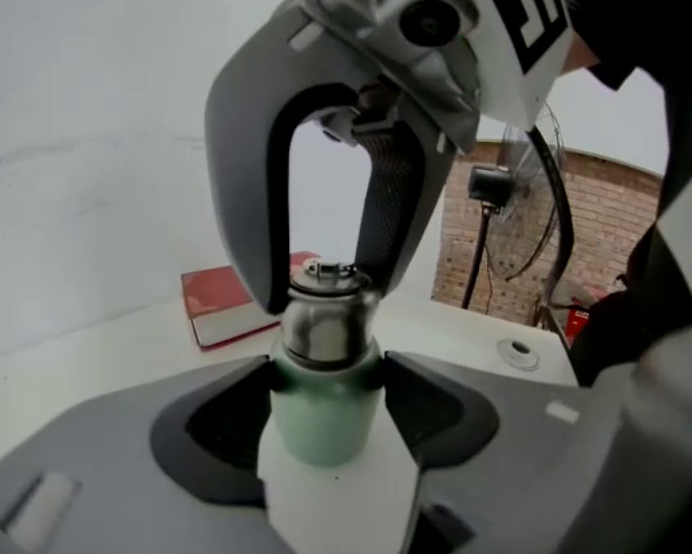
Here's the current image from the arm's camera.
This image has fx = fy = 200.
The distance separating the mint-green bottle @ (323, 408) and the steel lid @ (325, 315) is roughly 61 mm.
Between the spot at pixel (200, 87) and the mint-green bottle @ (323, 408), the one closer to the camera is the mint-green bottle @ (323, 408).
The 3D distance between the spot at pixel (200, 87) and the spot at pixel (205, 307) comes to 390 mm.
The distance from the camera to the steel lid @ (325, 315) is 99 mm.
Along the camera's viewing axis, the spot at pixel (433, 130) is 74 mm out.
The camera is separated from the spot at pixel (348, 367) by 109 mm.
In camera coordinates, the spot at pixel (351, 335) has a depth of 105 mm.
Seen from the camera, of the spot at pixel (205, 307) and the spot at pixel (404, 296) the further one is the spot at pixel (404, 296).
